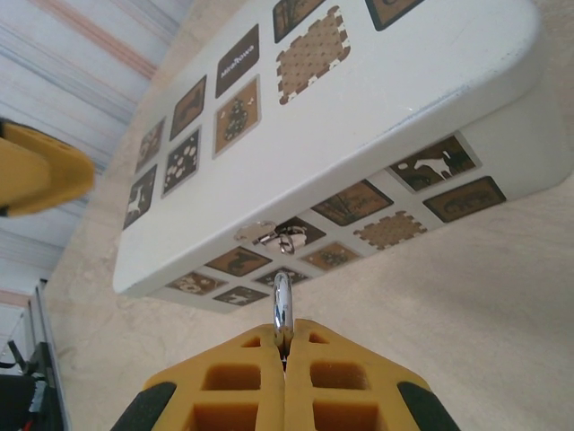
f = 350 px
Question: Give the 3D distance separating the point at (400, 21) and the point at (74, 15). (Unit: meters)
Answer: 0.727 m

Question: Range to the point at (399, 285) (meters)?
Answer: 0.181 m

Question: Estimate the real-world distance between the point at (543, 98) and the point at (516, 193). (Unit: meters)
Answer: 0.054 m

